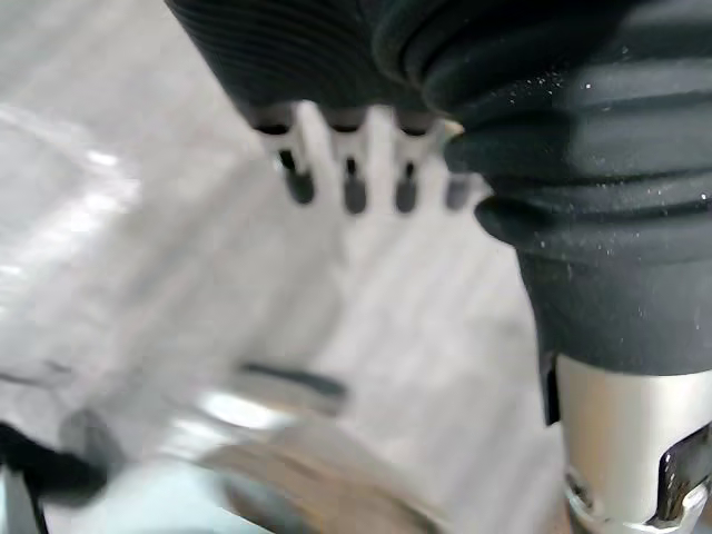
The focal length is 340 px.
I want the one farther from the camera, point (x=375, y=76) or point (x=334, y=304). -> Point (x=334, y=304)
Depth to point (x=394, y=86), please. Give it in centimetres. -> 9.6 centimeters
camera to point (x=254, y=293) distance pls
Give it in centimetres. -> 51.8 centimeters
